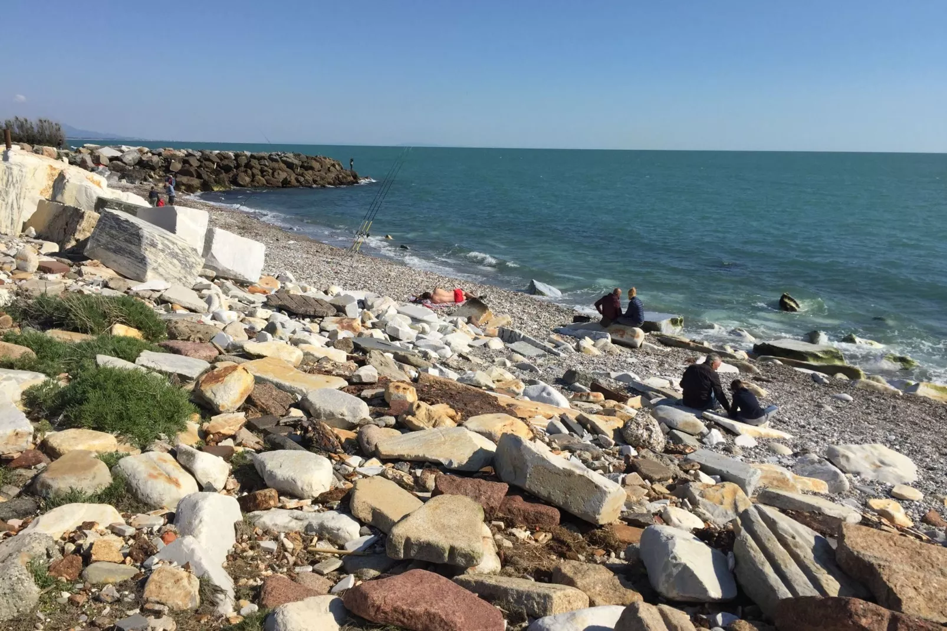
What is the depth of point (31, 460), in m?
4.18
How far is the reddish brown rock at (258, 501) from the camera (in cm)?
423.0
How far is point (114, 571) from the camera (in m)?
3.29
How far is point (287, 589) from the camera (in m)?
3.37
